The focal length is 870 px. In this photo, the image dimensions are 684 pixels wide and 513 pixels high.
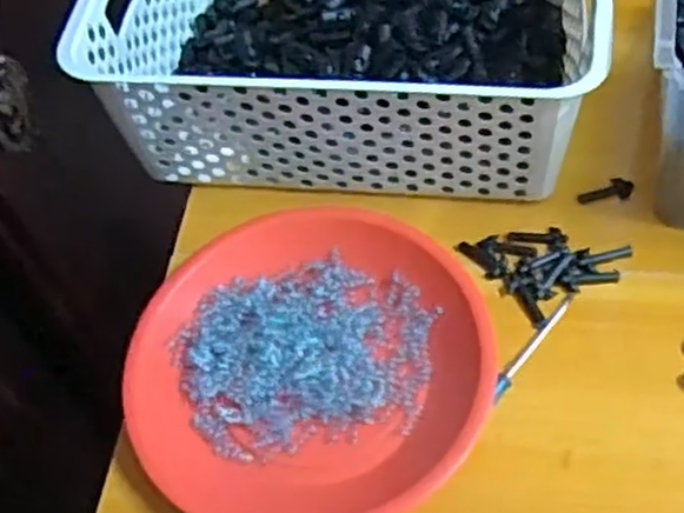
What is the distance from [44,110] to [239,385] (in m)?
0.242

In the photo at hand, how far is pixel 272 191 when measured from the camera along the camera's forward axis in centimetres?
56.9

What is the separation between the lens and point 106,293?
0.705 m

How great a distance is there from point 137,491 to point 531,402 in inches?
8.31

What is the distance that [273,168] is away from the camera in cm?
55.1

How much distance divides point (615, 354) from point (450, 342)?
0.298 feet

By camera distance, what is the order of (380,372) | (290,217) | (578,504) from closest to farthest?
1. (578,504)
2. (380,372)
3. (290,217)

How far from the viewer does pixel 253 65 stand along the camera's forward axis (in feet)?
1.986

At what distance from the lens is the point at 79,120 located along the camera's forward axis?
2.021ft

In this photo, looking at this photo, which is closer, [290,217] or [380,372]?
[380,372]

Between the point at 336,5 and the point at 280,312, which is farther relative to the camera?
the point at 336,5

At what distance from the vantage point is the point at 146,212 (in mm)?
707

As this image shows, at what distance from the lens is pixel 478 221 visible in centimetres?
53.7

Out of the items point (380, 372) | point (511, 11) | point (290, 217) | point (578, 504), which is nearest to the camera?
point (578, 504)

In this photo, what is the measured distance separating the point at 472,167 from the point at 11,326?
356 mm

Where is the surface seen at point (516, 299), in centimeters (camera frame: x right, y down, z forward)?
(10.2, 2.5, 50.5)

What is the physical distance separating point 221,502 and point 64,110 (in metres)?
0.299

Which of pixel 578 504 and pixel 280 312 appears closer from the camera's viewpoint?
pixel 578 504

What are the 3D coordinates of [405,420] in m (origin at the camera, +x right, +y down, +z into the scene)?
(0.034, 0.087, 0.467)

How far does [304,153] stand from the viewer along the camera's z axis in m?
0.527

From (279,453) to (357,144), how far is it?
181 millimetres

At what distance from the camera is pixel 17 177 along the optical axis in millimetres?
582

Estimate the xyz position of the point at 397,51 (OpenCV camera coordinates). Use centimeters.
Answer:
(3.6, -13.5, 56.9)
